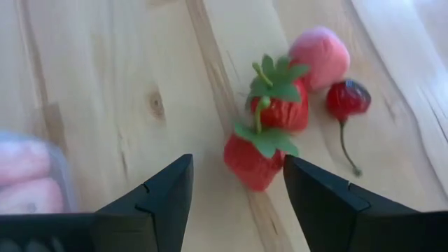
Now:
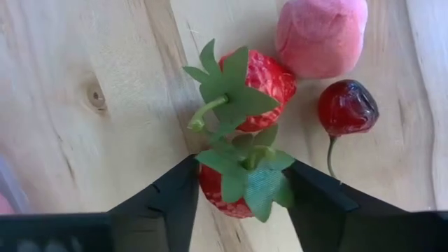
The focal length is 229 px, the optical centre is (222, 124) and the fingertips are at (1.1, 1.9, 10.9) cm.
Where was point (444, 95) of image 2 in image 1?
[414, 92]
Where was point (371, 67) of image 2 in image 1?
[358, 77]
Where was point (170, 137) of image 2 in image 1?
[212, 133]
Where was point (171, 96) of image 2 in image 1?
[214, 101]
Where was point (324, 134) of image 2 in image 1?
[334, 127]
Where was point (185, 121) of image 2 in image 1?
[225, 119]
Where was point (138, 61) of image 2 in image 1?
[192, 77]
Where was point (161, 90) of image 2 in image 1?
[207, 97]
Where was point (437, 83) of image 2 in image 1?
[406, 84]
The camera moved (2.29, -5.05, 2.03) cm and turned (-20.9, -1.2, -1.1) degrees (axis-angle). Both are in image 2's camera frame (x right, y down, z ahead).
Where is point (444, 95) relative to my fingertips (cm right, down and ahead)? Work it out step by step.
Same point in image 1: (414, 92)
Lens distortion: small
Without the rotation = (414, 92) rotated by (20.9, 1.2, 1.1) degrees = (449, 1)
Disparity in y = 1 - 95 = -94 px
Pixels from centre = 1 - 124 = -123 px
Depth = (focal length × move down - pixels from centre × move ahead) / disparity = (229 × (-5.05) - (-123) × 2.03) / (-94) = (-1156.45 - (-249.69)) / (-94) = -906.76 / (-94) = 9.6 cm
Right of the camera = (x - centre x) × depth / focal length = (444 - 222) × 9.6 / 229 = 9.3 cm
Down from the camera = (y - centre y) × depth / focal length = (95 - 124) × 9.6 / 229 = -1.2 cm
Offset = (right, down, depth) - fingertips = (9.3, -1.2, 9.6) - (1.1, 1.9, 10.9) = (8.2, -3.1, -1.3) cm
Between the fingers? no
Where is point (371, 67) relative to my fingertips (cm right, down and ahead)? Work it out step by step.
Same point in image 1: (358, 77)
Lens distortion: small
Without the rotation = (358, 77) rotated by (20.9, 1.2, 1.1) degrees = (389, -20)
Disparity in y = -20 - 67 = -87 px
Pixels from centre = -20 - 124 = -144 px
Depth = (focal length × move down - pixels from centre × move ahead) / disparity = (229 × (-5.05) - (-144) × 2.03) / (-87) = (-1156.45 - (-292.32)) / (-87) = -864.13 / (-87) = 9.9 cm
Right of the camera = (x - centre x) × depth / focal length = (371 - 222) × 9.9 / 229 = 6.4 cm
Down from the camera = (y - centre y) × depth / focal length = (67 - 124) × 9.9 / 229 = -2.5 cm
Offset = (right, down, depth) - fingertips = (6.4, -2.5, 9.9) - (1.1, 1.9, 10.9) = (5.3, -4.4, -1.0) cm
Between the fingers? no
